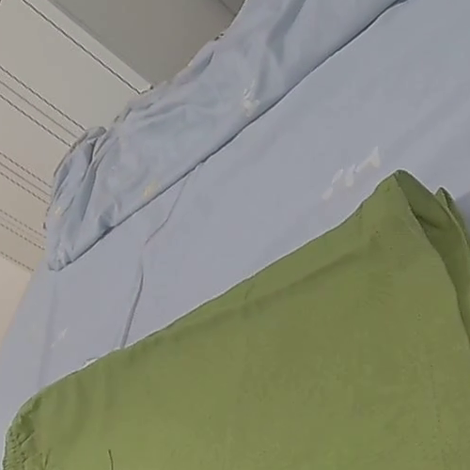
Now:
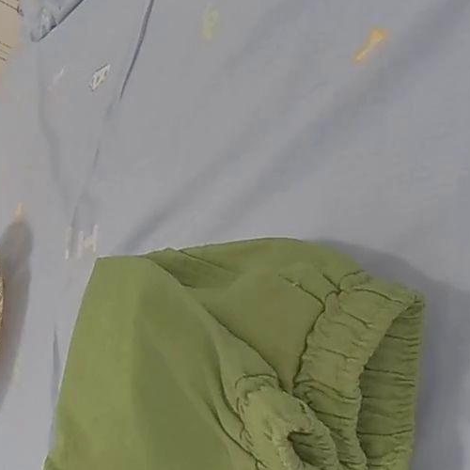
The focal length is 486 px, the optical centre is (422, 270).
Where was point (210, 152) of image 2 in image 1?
out of view
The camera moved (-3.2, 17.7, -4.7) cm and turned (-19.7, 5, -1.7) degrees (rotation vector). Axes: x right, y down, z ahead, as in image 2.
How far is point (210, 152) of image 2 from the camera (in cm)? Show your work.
In image 1: out of view, so can't triangulate
Estimated depth ≈ 32.5 cm
